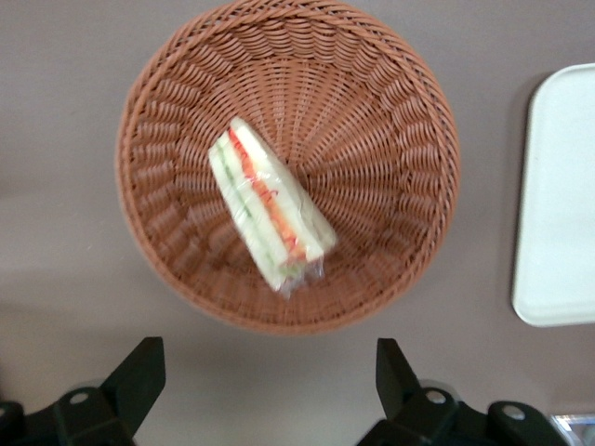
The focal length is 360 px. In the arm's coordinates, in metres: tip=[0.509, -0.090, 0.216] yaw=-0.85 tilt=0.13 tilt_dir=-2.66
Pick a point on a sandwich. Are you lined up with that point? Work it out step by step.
Sandwich: at (269, 209)
Going straight down, the gripper lands at: (285, 264)
Offset right in the image ≈ -0.013 m
Offset up in the image ≈ 0.033 m
Image right, in the arm's axes = (cos(yaw), sin(yaw)) = (cos(-0.85), sin(-0.85)) = (0.660, -0.751)
Image up, in the arm's axes = (-sin(yaw), cos(yaw)) = (0.751, 0.660)
Move = offset right × image right + offset up × image up = -0.013 × (0.660, -0.751) + 0.033 × (0.751, 0.660) = (0.016, 0.032) m
Target = tip + move = (0.509, -0.090) + (0.016, 0.032) = (0.525, -0.058) m
Distance to move = √(0.016² + 0.032²) = 0.036 m
Lined up (within 0.02 m)? 0.036 ≥ 0.02, so no
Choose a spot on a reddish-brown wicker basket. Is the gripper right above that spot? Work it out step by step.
Reddish-brown wicker basket: at (390, 111)
Going straight down, the gripper lands at: (285, 264)
Offset right in the image ≈ 0.090 m
Offset up in the image ≈ 0.104 m
Image right, in the arm's axes = (cos(yaw), sin(yaw)) = (cos(-0.85), sin(-0.85)) = (0.660, -0.751)
Image up, in the arm's axes = (-sin(yaw), cos(yaw)) = (0.751, 0.660)
Move = offset right × image right + offset up × image up = 0.090 × (0.660, -0.751) + 0.104 × (0.751, 0.660) = (0.138, 0.001) m
Target = tip + move = (0.509, -0.090) + (0.138, 0.001) = (0.647, -0.089) m
Distance to move = √(0.138² + 0.001²) = 0.138 m
Lined up (within 0.02 m)? 0.138 ≥ 0.02, so no
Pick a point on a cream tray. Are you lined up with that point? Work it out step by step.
Cream tray: at (558, 203)
Going straight down, the gripper lands at: (285, 264)
Offset right in the image ≈ 0.269 m
Offset up in the image ≈ 0.014 m
Image right, in the arm's axes = (cos(yaw), sin(yaw)) = (cos(-0.85), sin(-0.85)) = (0.660, -0.751)
Image up, in the arm's axes = (-sin(yaw), cos(yaw)) = (0.751, 0.660)
Move = offset right × image right + offset up × image up = 0.269 × (0.660, -0.751) + 0.014 × (0.751, 0.660) = (0.188, -0.193) m
Target = tip + move = (0.509, -0.090) + (0.188, -0.193) = (0.697, -0.283) m
Distance to move = √(0.188² + (-0.193)²) = 0.269 m
Lined up (within 0.02 m)? 0.269 ≥ 0.02, so no
